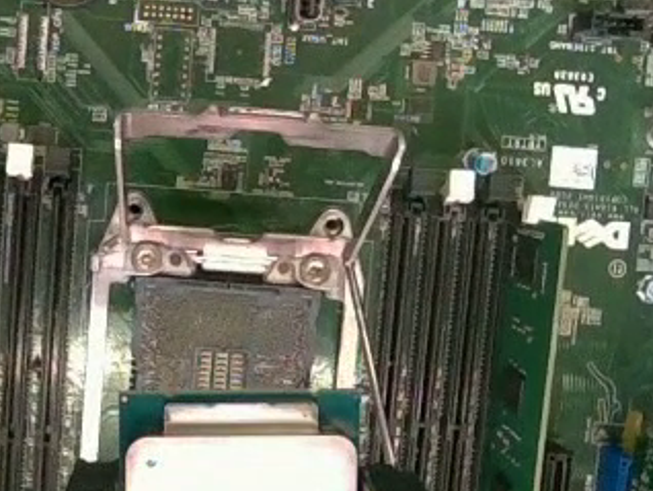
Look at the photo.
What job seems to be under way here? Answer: A processor seems to be being put into or taken out of its socket on a circuit board.
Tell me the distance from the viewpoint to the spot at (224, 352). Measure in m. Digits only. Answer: 0.230
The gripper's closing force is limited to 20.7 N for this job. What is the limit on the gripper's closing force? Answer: 20.7 N
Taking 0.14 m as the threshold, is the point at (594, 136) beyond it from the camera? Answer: Yep.
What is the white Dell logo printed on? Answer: The green circuit board.
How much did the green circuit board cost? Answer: The photo can't show what the board cost.
